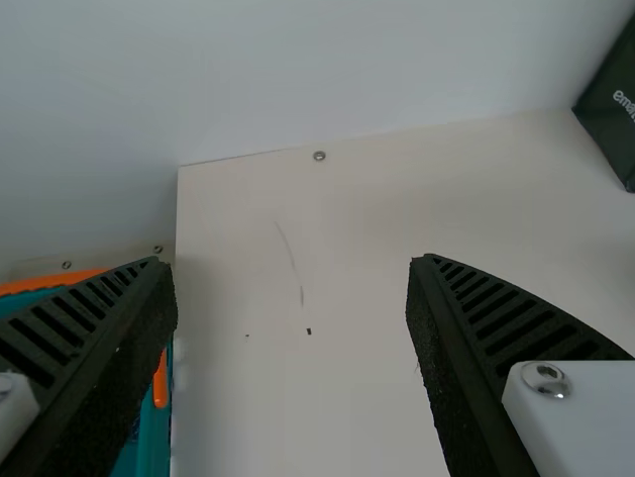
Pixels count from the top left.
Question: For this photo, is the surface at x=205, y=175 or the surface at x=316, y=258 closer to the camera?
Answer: the surface at x=316, y=258

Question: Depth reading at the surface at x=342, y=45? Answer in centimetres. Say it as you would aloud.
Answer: thirty-six centimetres

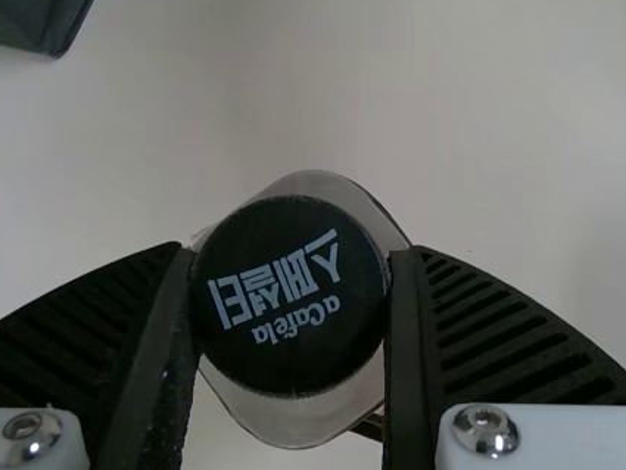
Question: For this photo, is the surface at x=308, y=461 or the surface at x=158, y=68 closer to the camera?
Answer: the surface at x=308, y=461

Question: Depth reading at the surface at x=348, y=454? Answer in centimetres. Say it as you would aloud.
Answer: thirty-one centimetres

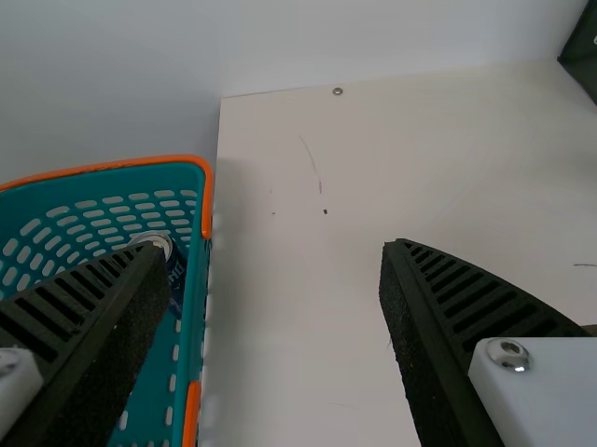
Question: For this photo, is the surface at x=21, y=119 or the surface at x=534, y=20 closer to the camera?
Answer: the surface at x=534, y=20

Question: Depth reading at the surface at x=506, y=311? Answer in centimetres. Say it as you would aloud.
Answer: eight centimetres

